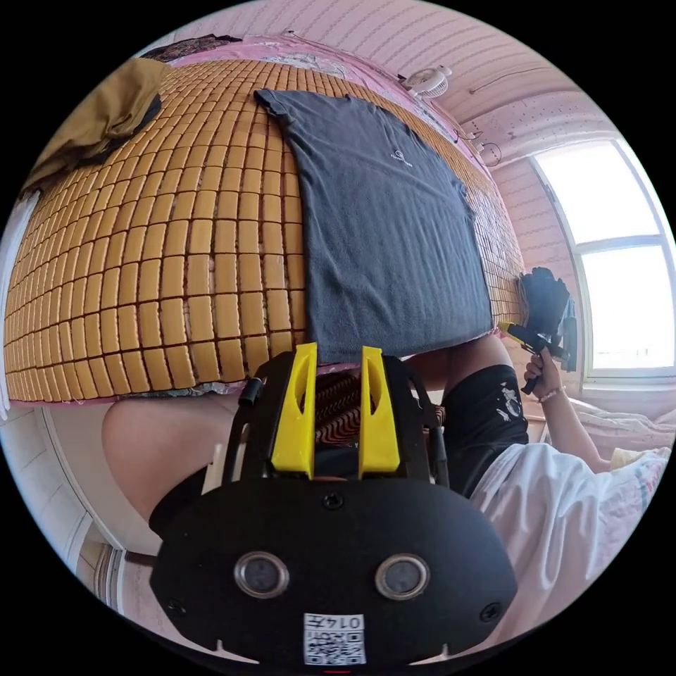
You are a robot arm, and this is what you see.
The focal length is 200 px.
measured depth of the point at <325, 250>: 20.3cm
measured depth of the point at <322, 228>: 20.3cm
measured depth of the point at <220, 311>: 15.5cm
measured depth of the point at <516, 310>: 57.4cm
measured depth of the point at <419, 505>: 4.3cm
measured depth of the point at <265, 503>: 4.3cm
